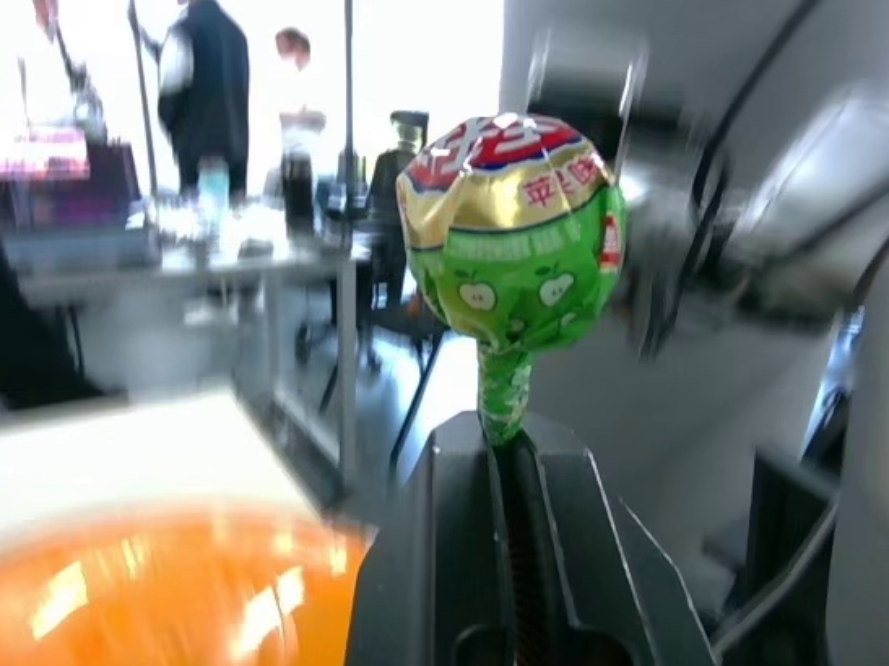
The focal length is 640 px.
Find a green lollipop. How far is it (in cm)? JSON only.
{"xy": [509, 226], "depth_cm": 7.2}
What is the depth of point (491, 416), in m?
0.083
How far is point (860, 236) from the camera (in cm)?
26.6
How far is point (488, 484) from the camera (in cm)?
7.6
